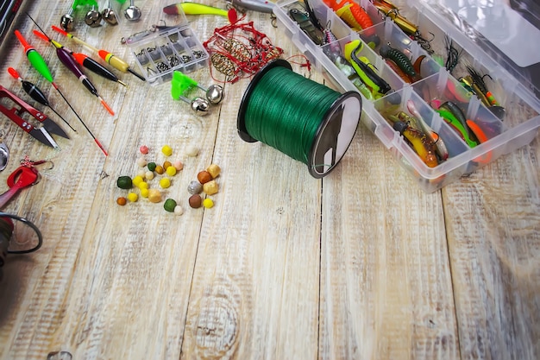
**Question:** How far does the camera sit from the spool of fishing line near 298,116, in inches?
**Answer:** 24.5 inches.

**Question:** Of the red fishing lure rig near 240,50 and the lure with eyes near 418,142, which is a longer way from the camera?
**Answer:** The red fishing lure rig.

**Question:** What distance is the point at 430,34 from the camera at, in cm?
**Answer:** 74.6 centimetres.

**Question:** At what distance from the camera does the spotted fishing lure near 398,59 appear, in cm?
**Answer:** 70.4 centimetres.

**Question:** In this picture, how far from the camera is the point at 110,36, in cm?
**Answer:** 80.3 centimetres.

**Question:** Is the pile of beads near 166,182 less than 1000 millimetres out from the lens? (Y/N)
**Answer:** Y.

